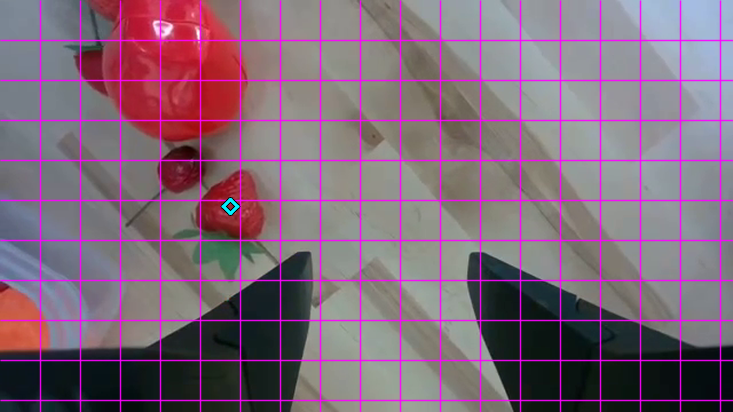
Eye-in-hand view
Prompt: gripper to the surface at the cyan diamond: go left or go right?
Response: Left.

